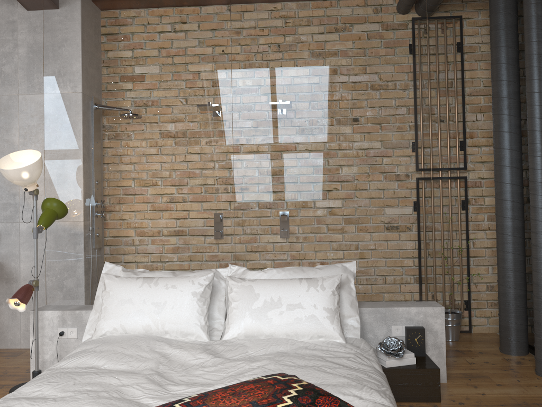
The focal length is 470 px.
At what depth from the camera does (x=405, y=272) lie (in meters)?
3.31

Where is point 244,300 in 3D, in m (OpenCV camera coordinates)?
(-0.16, 0.58, 2.80)

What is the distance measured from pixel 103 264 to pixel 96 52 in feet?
5.14

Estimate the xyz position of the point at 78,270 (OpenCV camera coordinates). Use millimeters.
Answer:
(-1419, 489, 3452)

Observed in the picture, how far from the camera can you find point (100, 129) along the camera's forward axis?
11.4 ft

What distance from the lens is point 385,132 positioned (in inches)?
132

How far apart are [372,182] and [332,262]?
637mm

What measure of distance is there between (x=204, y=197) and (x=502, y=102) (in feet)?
7.98

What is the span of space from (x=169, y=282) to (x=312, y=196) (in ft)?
3.84

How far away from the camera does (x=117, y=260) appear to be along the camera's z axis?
344 cm

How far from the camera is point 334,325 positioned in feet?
8.90

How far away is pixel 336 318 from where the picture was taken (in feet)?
9.00

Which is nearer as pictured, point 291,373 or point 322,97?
point 291,373

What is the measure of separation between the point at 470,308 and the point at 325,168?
204 centimetres

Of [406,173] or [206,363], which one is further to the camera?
[406,173]

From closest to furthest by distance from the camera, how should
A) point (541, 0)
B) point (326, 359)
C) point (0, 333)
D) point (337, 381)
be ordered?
point (337, 381)
point (326, 359)
point (541, 0)
point (0, 333)

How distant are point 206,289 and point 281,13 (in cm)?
203

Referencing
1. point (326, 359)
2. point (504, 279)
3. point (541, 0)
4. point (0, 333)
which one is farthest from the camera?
point (0, 333)

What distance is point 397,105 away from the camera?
11.0 ft

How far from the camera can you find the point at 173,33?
11.3ft

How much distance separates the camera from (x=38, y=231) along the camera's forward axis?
3.12 meters

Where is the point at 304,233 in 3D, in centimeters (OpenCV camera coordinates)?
(24, 22, 336)

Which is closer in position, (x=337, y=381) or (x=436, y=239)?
(x=337, y=381)
